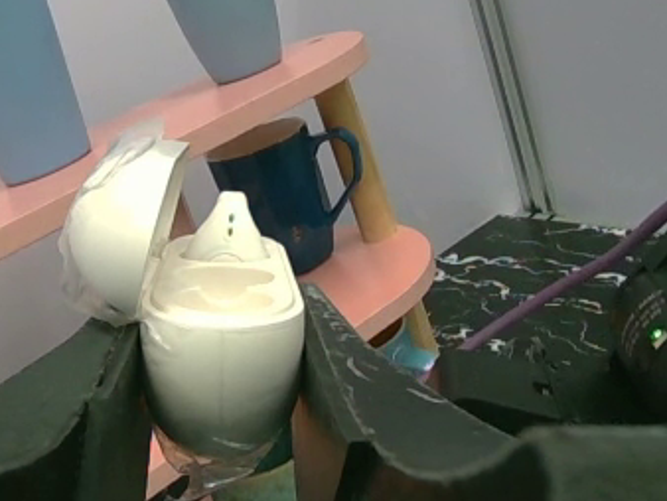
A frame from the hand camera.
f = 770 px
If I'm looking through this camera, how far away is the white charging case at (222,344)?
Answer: Approximately 10.5cm
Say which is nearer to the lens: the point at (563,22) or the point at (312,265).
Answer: The point at (312,265)
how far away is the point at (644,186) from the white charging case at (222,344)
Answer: Approximately 95.6cm
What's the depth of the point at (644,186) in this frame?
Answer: Approximately 97.5cm
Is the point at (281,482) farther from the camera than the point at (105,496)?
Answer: Yes
